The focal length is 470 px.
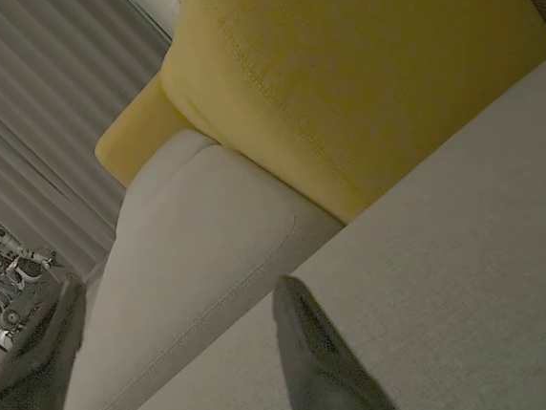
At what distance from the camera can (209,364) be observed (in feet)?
1.47

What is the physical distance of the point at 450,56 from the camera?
590 millimetres

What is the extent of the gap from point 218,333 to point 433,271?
0.38m

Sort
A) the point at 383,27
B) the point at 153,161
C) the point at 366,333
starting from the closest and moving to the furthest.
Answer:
the point at 366,333, the point at 383,27, the point at 153,161

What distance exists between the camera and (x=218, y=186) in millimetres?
1056

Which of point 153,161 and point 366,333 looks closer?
point 366,333

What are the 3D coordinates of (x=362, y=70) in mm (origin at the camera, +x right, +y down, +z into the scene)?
(94, -147, 569)

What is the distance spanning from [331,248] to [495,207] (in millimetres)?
162

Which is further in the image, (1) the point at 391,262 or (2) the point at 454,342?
(1) the point at 391,262

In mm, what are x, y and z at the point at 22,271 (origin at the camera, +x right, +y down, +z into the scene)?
(-1860, 487, 3222)

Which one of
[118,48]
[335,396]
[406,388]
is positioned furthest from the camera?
[118,48]

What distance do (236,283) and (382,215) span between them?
10.67 inches

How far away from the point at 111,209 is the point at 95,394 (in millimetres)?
3221

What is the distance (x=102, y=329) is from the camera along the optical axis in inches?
33.42

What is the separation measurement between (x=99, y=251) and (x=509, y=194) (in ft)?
12.38

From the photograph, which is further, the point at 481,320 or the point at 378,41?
the point at 378,41

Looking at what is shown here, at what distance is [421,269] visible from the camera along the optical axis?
1.134 feet

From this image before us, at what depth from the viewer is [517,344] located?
25.4 cm

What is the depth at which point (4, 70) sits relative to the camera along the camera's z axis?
334.7 centimetres

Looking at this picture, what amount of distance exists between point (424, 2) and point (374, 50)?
6.9 centimetres

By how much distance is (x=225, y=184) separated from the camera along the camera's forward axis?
3.381 feet

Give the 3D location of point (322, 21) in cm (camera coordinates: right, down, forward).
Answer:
(4.9, -19.5, 54.8)

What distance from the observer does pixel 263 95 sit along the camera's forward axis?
1.891 feet
